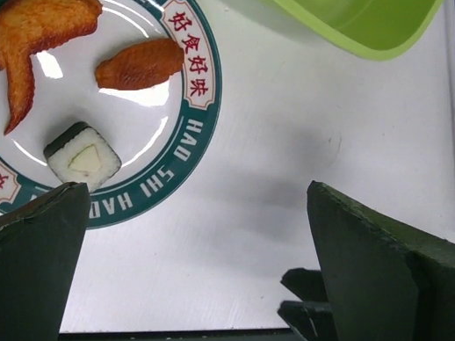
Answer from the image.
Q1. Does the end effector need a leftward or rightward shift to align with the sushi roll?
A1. left

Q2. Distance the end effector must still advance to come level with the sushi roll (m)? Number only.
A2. 0.079

